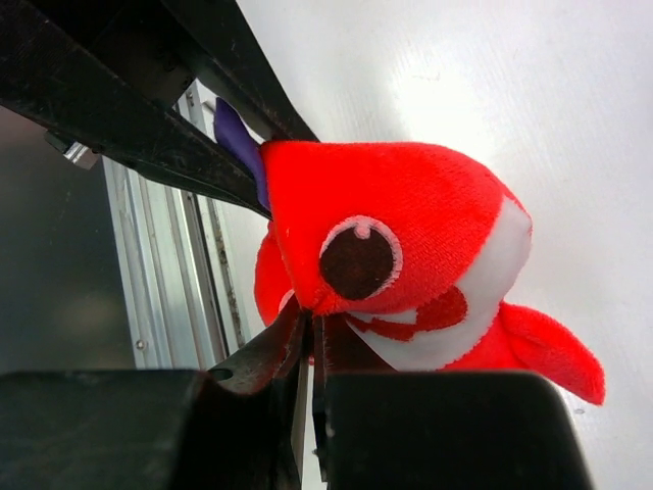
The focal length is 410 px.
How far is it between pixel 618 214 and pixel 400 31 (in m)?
0.233

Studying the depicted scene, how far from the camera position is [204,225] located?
0.398m

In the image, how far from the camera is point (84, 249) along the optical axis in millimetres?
436

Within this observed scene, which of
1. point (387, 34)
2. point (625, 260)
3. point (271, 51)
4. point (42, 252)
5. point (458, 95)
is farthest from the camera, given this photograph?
point (42, 252)

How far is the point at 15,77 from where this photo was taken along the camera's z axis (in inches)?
3.26

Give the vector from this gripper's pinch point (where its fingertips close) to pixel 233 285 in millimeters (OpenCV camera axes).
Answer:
(-84, 16, 230)

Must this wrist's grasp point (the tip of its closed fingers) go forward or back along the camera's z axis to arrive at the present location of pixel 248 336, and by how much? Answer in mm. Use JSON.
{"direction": "forward", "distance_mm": 220}

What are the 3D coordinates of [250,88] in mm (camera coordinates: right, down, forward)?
(-23, -46, 117)

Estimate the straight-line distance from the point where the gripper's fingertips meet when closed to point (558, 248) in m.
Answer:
0.232

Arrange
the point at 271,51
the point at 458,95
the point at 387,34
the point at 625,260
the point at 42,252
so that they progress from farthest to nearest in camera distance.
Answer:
the point at 42,252, the point at 271,51, the point at 387,34, the point at 458,95, the point at 625,260

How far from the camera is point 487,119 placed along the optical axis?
0.324 meters

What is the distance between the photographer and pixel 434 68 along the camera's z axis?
34.3 cm

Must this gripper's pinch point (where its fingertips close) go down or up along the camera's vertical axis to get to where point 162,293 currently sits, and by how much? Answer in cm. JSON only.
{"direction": "down", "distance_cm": 2.6}

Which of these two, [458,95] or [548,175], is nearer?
[548,175]

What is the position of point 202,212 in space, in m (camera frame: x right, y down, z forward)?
(-0.125, -0.035, 0.400)

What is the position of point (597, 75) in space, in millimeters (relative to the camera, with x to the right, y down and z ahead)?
(205, -132, 303)

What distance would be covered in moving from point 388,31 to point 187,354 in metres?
0.352

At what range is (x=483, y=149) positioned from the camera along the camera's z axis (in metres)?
0.323

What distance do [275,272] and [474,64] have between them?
0.905ft

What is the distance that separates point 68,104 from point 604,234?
0.328 m

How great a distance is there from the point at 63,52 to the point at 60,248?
0.436 meters

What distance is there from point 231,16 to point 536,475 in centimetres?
11.9

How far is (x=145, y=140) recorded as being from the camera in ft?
0.351

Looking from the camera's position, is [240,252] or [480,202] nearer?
[480,202]

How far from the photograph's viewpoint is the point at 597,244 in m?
0.290

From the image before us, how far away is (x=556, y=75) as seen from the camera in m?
0.312

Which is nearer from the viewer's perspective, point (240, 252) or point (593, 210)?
point (593, 210)
